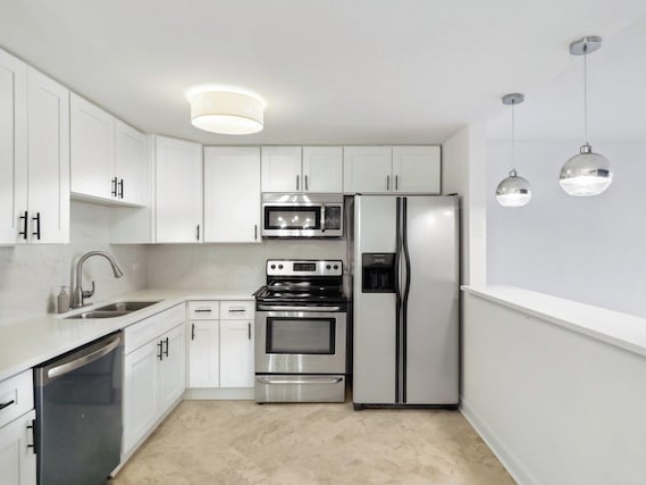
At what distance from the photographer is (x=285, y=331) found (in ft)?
9.79

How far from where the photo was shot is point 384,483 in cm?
200

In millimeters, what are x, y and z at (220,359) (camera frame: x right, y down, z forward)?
(-904, 1036, 3045)

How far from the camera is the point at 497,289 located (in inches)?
99.7

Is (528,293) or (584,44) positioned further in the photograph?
(528,293)

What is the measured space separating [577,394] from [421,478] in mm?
1052

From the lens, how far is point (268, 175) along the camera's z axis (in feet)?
10.9

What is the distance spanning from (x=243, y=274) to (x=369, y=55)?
256 centimetres

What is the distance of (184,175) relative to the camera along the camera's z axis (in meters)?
3.22

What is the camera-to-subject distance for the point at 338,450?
2323 millimetres

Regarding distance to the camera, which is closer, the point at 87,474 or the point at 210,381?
the point at 87,474

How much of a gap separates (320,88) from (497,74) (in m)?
1.02

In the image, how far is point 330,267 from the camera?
352 centimetres

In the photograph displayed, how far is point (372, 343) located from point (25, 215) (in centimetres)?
242

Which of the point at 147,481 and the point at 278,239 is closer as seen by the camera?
the point at 147,481

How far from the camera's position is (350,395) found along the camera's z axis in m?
3.12

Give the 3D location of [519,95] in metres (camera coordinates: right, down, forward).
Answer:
(1.27, -0.94, 2.18)

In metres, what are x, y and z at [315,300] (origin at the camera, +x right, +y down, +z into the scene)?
(-0.07, 0.51, 3.01)

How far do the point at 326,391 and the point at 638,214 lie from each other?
3.60 m

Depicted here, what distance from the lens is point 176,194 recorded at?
3.17 meters

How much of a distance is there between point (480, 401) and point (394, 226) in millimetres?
1465

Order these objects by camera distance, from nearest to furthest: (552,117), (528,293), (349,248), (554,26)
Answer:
(554,26)
(528,293)
(552,117)
(349,248)

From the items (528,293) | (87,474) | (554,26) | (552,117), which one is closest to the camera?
(554,26)
